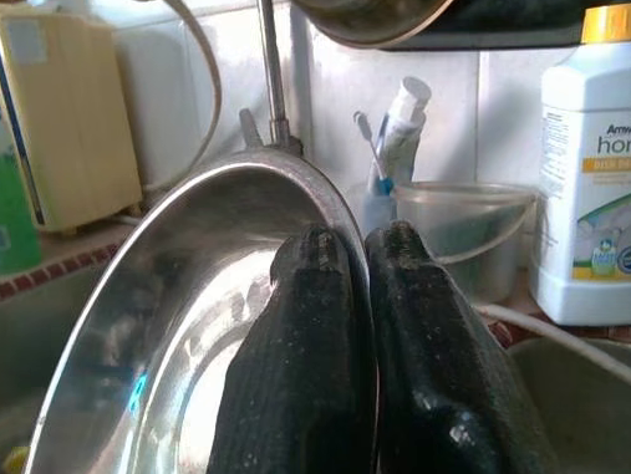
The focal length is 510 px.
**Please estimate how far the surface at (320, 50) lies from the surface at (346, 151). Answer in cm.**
approx. 11.3 cm

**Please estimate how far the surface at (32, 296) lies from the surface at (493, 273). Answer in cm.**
approx. 48.6 cm

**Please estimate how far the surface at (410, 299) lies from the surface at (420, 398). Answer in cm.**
approx. 1.7 cm

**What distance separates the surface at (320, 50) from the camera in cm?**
approx. 53.8 cm

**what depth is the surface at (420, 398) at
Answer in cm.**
approx. 6.0 cm

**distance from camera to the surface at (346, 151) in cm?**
approx. 55.8 cm

